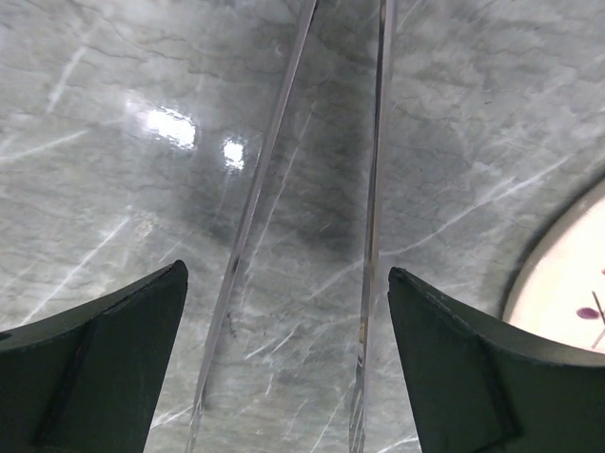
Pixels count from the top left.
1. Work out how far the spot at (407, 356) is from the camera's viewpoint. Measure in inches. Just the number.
4.9
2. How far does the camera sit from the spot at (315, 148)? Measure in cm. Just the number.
15.3
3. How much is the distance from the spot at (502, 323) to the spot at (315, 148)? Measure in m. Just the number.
0.094
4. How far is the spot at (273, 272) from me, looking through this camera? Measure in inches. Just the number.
7.2
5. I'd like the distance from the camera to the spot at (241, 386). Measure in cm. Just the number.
22.4
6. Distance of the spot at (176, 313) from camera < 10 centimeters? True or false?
False
